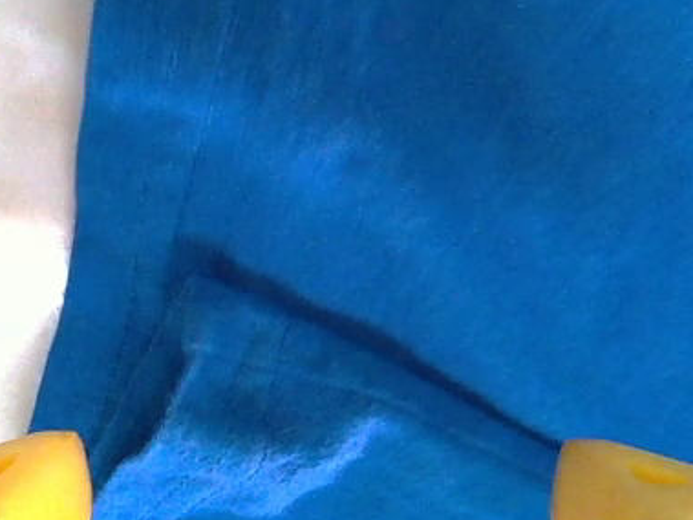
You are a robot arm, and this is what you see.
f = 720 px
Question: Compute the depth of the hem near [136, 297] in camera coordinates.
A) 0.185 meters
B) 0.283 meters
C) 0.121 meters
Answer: C

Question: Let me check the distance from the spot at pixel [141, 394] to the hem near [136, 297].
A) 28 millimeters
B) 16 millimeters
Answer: B

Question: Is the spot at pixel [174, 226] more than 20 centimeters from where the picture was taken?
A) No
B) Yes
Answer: A

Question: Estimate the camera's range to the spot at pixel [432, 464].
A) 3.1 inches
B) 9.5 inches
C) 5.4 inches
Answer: C

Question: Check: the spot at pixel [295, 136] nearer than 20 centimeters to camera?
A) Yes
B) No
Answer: A

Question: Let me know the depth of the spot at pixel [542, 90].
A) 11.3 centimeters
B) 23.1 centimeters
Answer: A

